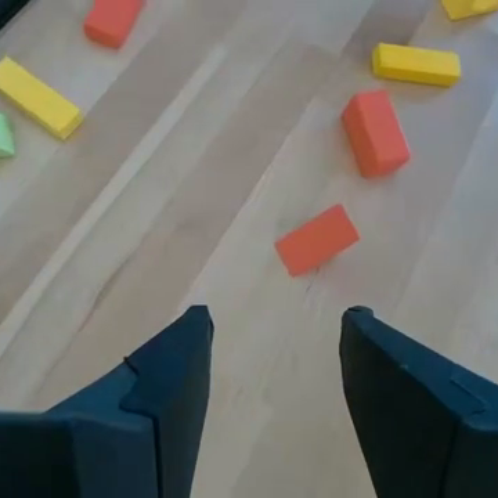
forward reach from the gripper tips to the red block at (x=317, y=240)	8.4 inches
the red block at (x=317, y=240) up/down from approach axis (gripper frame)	Down by 1.8 inches
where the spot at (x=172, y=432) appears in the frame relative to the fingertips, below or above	Below
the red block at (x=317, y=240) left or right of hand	Right
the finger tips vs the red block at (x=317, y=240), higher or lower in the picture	Lower
